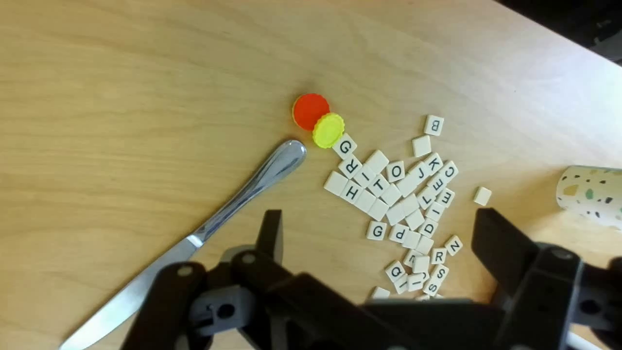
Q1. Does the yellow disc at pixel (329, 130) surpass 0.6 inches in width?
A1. yes

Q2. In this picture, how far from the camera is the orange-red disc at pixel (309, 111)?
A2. About 12 inches from the camera.

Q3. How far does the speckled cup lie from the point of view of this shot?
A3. Around 16 inches.

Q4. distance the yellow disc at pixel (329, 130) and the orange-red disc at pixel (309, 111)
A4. My estimate is 1 inch.

